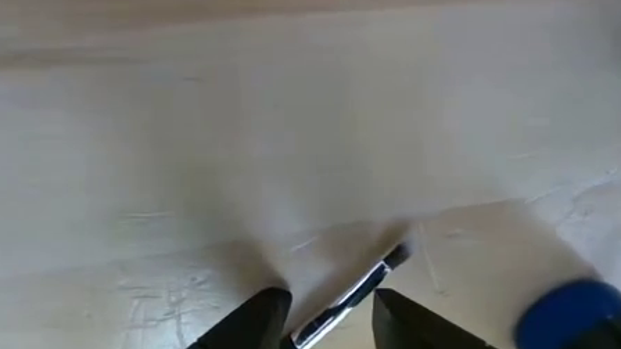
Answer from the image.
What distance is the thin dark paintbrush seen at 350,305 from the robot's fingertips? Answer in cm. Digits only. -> 0.5
